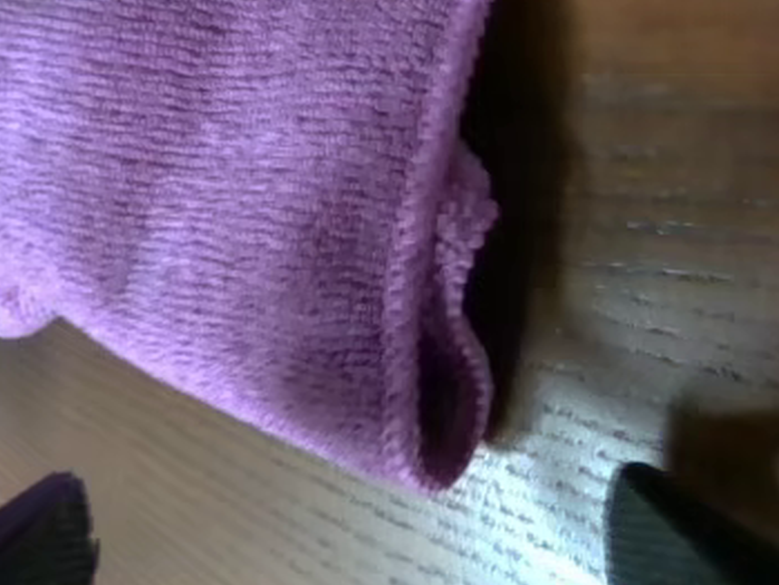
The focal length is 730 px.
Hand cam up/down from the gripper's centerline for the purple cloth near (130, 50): Up.
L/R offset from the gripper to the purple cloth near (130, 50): Left: 3.4 centimeters.
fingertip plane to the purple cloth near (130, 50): 5.1 centimeters.
